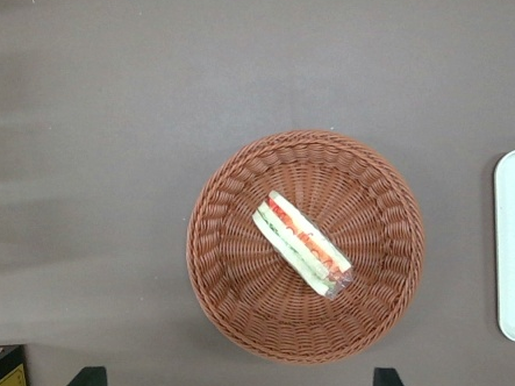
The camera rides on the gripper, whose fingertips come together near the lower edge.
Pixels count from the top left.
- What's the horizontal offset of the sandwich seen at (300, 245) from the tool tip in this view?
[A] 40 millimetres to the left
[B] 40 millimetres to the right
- [B] 40 millimetres to the right
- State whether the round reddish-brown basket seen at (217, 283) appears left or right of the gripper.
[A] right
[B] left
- [B] left
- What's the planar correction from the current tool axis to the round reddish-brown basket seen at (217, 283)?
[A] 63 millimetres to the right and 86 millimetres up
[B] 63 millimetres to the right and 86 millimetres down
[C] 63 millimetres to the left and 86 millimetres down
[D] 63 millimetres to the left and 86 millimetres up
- [C] 63 millimetres to the left and 86 millimetres down
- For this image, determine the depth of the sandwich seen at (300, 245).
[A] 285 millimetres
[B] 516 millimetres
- [B] 516 millimetres
